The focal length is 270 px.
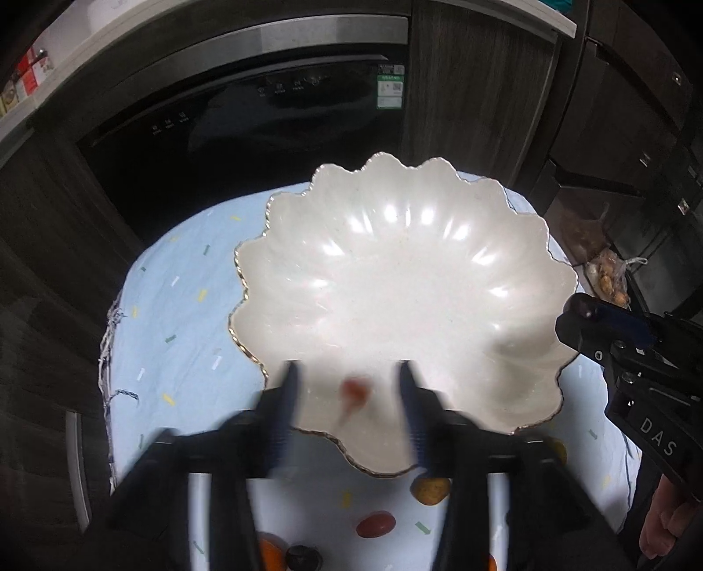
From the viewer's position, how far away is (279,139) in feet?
1.276

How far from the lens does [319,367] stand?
0.204m

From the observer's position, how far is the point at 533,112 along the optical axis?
372mm

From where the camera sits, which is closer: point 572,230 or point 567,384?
point 567,384

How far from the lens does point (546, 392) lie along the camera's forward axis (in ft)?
0.474

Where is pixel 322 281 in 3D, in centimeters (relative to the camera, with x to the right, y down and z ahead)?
(-2.3, -1.5, 25.0)

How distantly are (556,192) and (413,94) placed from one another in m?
0.378

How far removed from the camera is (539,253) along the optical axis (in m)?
0.208

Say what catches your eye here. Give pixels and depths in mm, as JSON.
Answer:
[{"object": "white scalloped bowl", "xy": [408, 246], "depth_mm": 268}, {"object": "light blue cloth", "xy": [176, 308], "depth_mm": 247}, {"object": "black oven", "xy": [264, 131], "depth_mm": 369}, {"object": "small red fruit", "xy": [355, 390], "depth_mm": 196}]

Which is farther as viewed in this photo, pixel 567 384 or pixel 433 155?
pixel 433 155

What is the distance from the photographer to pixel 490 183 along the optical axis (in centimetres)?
23.3

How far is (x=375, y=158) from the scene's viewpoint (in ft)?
0.829

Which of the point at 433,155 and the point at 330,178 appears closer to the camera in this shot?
the point at 330,178

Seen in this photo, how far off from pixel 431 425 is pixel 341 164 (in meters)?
0.485

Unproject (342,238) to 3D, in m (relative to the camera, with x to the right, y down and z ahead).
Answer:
(-0.006, -0.059, 0.266)

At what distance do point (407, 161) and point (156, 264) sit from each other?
46.8cm

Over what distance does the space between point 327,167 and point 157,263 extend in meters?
0.237

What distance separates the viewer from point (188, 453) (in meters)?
0.054
